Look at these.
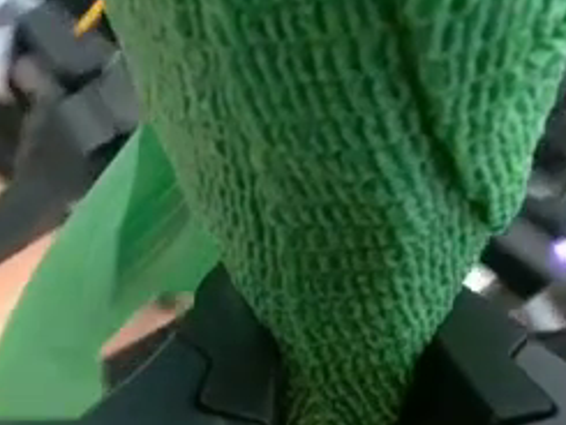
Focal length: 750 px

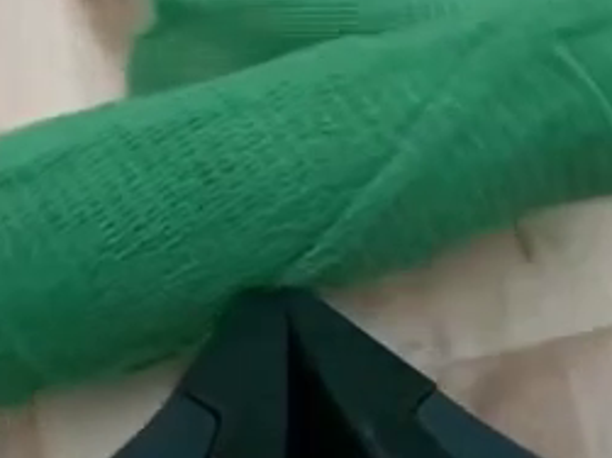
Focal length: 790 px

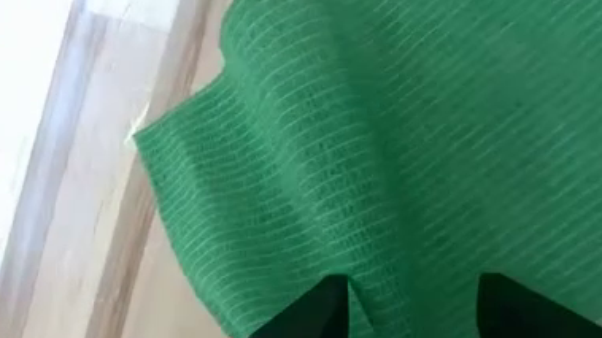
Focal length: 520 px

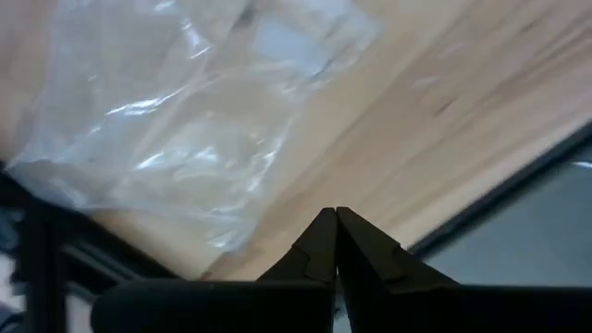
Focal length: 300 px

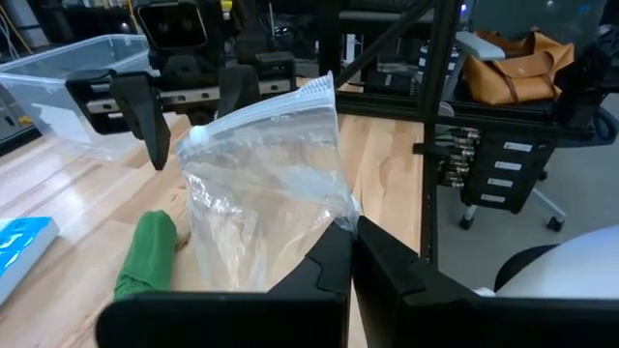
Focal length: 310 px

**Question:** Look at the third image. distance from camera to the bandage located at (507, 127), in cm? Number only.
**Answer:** 10.9

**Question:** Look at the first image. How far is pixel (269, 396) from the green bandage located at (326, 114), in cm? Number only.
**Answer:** 2.5

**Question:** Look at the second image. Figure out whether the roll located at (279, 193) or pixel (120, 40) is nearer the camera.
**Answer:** roll located at (279, 193)

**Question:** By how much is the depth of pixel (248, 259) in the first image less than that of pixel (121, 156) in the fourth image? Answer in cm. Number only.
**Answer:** 14.3

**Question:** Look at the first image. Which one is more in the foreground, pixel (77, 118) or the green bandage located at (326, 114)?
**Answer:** green bandage located at (326, 114)

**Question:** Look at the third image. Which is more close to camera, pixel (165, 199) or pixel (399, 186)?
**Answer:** pixel (399, 186)

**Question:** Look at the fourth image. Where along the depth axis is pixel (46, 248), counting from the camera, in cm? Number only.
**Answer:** 23.0

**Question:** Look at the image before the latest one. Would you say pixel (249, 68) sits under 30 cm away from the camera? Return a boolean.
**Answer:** true

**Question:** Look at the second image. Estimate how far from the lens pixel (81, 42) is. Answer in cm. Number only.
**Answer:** 15.2

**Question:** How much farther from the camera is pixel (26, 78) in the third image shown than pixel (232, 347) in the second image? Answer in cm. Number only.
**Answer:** 10.3

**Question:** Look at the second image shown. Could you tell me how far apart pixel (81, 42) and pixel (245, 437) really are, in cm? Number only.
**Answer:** 10.9

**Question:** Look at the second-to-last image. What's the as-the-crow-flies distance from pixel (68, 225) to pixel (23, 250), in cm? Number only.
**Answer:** 3.1

